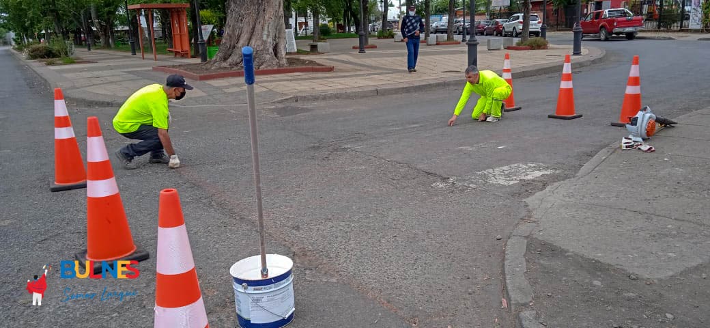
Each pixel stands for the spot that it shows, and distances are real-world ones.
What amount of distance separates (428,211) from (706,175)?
264 cm

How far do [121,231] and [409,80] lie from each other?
34.1 ft

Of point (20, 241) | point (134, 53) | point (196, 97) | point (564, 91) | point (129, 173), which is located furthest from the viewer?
point (134, 53)

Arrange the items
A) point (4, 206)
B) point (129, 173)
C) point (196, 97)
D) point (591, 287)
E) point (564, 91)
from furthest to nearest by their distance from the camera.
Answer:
point (196, 97) > point (564, 91) > point (129, 173) > point (4, 206) > point (591, 287)

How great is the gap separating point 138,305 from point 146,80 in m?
12.6

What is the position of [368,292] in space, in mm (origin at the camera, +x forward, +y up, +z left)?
(3275, -753, -82)

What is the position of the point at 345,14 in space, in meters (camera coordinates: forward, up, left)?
(57.47, 15.39, 1.02)

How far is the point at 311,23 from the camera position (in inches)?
3022

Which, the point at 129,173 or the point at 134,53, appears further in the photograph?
the point at 134,53

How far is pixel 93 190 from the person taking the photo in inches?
142

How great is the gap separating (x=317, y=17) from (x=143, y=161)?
1195 inches

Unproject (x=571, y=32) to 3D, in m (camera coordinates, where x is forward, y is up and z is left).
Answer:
(44.19, 10.43, -17.20)

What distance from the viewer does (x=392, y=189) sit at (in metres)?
5.22

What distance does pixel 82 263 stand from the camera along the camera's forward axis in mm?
3656

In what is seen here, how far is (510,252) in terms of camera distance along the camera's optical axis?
3.65 meters

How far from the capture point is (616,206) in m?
4.45

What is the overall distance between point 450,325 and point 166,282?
1449 mm

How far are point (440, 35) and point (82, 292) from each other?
29.6 m

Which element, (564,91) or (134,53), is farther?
(134,53)

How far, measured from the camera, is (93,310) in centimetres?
310

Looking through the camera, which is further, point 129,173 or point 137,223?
point 129,173

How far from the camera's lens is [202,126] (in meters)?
8.80

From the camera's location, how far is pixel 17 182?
5711 mm
